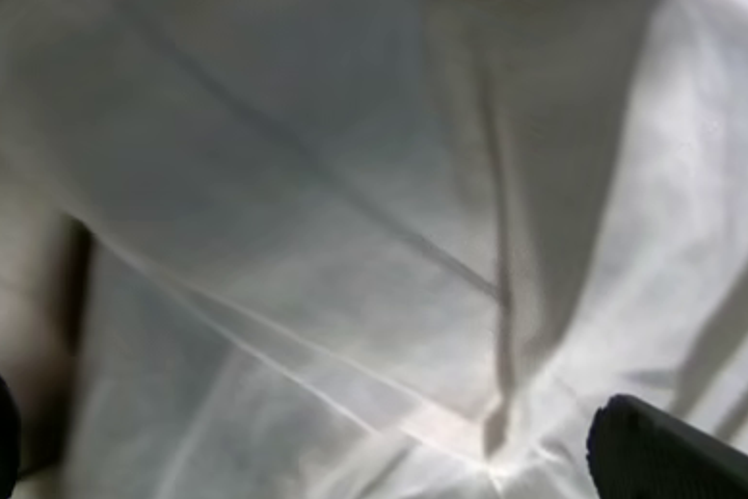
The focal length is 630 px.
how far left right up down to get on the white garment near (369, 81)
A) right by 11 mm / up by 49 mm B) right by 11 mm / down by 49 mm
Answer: A
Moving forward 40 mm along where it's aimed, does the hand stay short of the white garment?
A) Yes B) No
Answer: B
